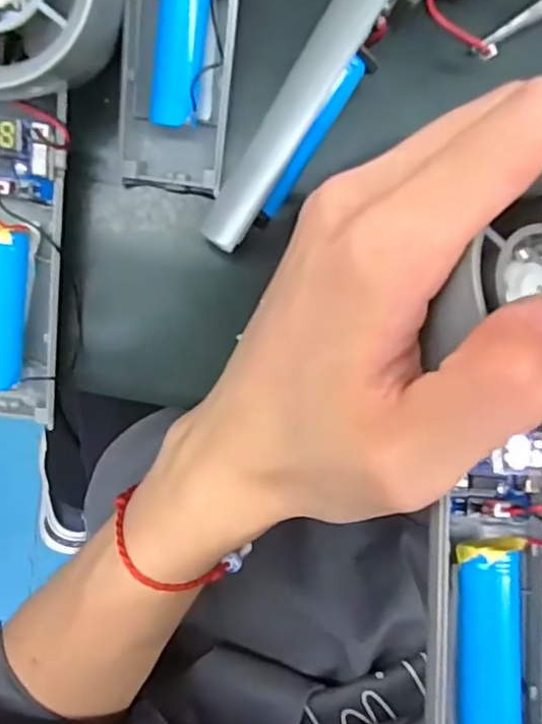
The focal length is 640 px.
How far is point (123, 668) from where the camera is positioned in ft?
0.76

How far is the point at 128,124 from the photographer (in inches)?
7.68

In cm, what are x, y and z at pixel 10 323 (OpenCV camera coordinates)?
(-8.1, -1.2, 19.2)

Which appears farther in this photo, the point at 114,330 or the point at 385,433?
the point at 114,330

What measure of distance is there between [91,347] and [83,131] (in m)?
0.07

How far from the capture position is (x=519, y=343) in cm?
12.6

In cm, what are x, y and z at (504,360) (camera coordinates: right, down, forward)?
(4.3, 0.0, 12.4)

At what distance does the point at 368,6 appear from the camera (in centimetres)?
17.0

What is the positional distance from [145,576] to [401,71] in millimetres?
186

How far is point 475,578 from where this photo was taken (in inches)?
6.43

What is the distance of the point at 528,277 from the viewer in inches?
6.43

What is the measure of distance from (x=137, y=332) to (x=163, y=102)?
7.6cm

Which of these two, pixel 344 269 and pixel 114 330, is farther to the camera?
pixel 114 330

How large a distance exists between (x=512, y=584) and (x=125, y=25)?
186 millimetres

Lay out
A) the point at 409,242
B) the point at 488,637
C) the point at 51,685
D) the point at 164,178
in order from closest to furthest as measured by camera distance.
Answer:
1. the point at 409,242
2. the point at 488,637
3. the point at 164,178
4. the point at 51,685

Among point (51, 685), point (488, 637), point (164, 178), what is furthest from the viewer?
point (51, 685)

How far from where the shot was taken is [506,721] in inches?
6.25

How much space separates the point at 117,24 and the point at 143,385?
0.373 feet

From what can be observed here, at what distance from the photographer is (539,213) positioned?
16.4cm

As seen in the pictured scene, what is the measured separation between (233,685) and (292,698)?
0.03 metres

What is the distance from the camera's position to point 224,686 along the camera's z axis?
305 millimetres

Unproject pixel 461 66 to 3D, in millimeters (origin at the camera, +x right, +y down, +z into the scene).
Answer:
(61, -97, 216)
